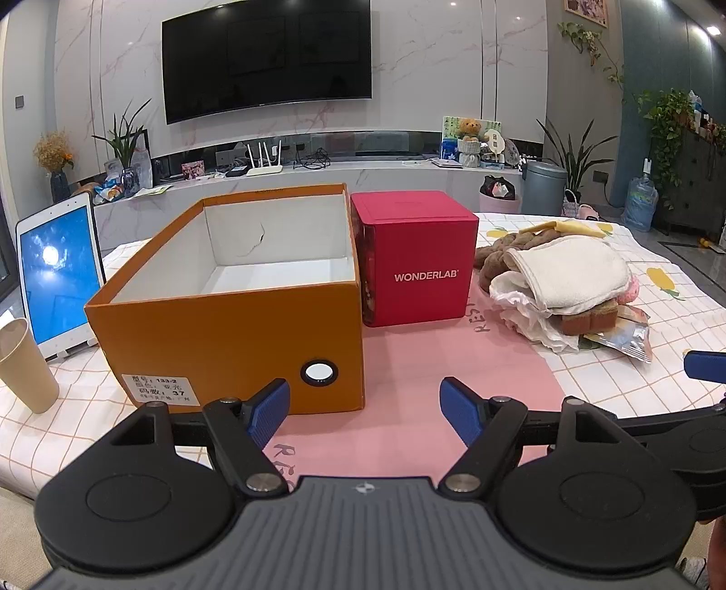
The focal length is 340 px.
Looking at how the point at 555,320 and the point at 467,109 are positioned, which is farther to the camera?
the point at 467,109

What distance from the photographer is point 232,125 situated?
65.01 inches

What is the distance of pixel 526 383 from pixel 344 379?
0.558ft

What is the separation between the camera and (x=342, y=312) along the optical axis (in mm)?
218

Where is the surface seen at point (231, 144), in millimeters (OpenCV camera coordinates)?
(-775, -925, 1715)

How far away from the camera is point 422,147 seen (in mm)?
1855

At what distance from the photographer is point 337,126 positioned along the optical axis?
1.735 meters

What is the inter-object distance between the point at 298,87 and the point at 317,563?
1.918 metres

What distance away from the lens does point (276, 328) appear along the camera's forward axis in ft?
0.713

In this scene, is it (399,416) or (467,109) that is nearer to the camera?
(399,416)

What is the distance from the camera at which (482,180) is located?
1.711 metres

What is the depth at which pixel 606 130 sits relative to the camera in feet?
5.825

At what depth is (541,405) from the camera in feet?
0.860

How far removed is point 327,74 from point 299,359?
5.804ft

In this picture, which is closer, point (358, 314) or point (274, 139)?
point (358, 314)

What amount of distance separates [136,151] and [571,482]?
2.310 meters

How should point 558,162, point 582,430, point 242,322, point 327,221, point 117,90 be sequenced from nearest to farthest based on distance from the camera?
point 582,430
point 242,322
point 327,221
point 117,90
point 558,162

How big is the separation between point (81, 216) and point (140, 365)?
0.275 m

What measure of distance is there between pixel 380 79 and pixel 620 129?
184.3 cm

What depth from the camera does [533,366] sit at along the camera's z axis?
0.303m

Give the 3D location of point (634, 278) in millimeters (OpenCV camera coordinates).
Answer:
(343, -32, 334)

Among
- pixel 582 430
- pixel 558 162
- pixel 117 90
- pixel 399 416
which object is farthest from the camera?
pixel 558 162

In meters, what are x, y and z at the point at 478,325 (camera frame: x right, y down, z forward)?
(0.124, 0.024, 0.360)
